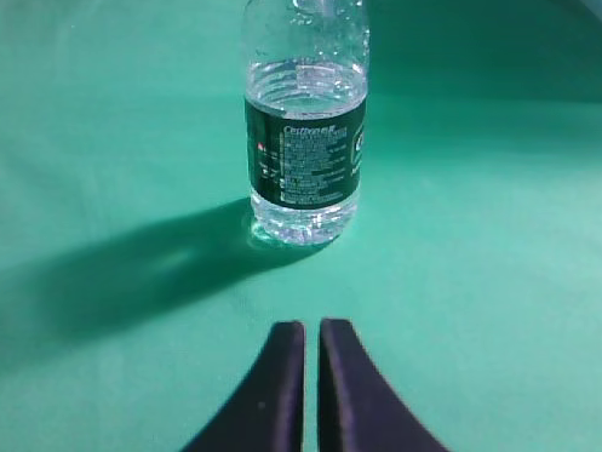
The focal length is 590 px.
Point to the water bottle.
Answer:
(305,120)

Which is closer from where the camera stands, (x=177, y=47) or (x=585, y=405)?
(x=585, y=405)

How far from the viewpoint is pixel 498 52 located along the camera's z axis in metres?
0.506

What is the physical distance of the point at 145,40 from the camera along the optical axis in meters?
0.523

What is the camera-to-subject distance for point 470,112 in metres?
0.433

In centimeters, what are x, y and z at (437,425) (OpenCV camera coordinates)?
(5.7, 8.3, 25.2)

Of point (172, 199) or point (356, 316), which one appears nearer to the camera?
point (356, 316)

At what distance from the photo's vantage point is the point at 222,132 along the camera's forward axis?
1.359 ft

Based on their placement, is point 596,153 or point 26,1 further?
point 26,1

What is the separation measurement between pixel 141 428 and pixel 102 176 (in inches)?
7.13

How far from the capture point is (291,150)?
0.919 feet

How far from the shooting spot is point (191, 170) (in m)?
0.382

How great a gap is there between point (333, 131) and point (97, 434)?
0.542 feet

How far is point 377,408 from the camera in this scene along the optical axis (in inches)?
3.33

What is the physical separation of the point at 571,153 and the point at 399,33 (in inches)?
8.29

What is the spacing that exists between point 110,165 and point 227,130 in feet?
0.269

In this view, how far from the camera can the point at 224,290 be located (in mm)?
307

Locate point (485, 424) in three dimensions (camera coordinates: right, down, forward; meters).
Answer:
(0.076, 0.082, 0.251)
